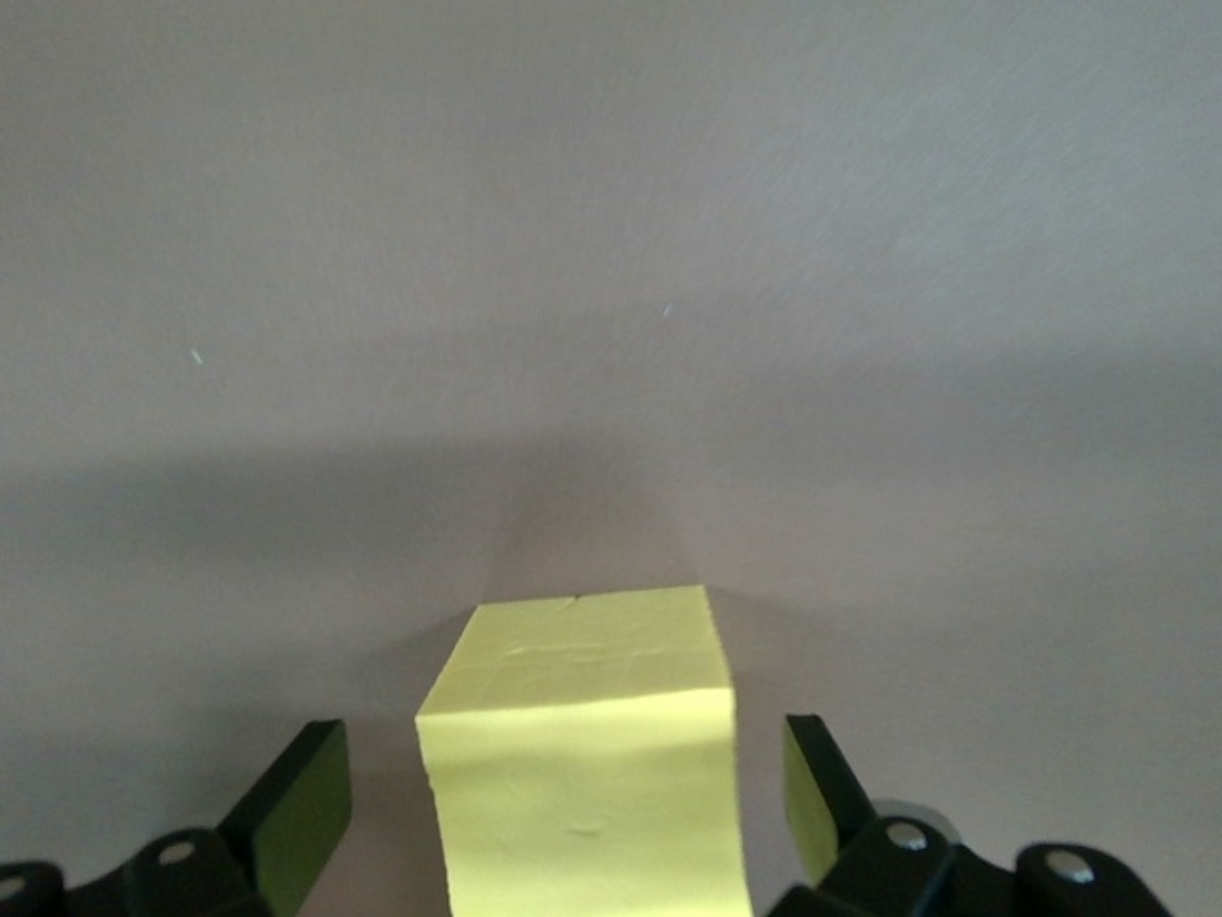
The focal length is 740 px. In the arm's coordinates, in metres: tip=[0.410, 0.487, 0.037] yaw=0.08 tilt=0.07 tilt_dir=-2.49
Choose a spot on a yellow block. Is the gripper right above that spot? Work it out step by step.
Yellow block: pixel (583, 776)
Where the gripper would land: (567, 730)
Error right in the image ≈ 0.007 m
Error up in the image ≈ 0.008 m (as if seen from straight overhead; perspective puts the point's pixel below the landing spot)
Image right, in the arm's axes = (cos(yaw), sin(yaw)) = (cos(0.08), sin(0.08)) = (0.997, 0.080)
Image up, in the arm's axes = (-sin(yaw), cos(yaw)) = (-0.080, 0.997)
Move = error right × image right + error up × image up = 0.007 × (0.997, 0.080) + 0.008 × (-0.080, 0.997) = (0.006, 0.009) m
Goal = tip + move = (0.410, 0.487) + (0.006, 0.009) = (0.416, 0.496) m
Distance to move = √(0.006² + 0.009²) = 0.011 m
Lined up (within 0.02 m)? 0.011 < 0.02, so yes
